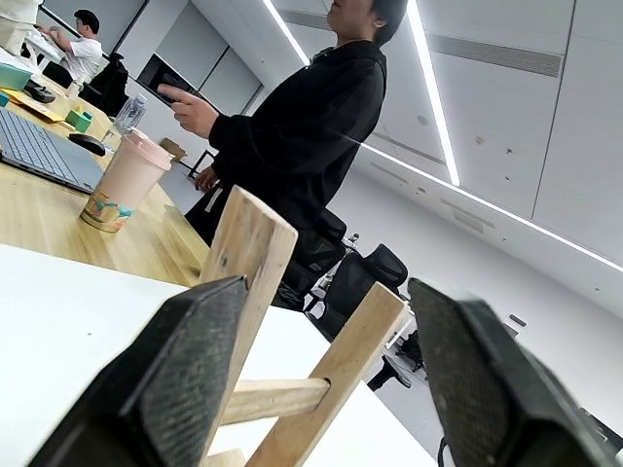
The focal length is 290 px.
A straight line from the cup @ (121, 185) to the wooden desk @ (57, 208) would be 109 millimetres long.
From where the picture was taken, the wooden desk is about 516 millimetres away.
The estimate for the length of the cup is 190 millimetres.
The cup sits 541 millimetres from the camera.
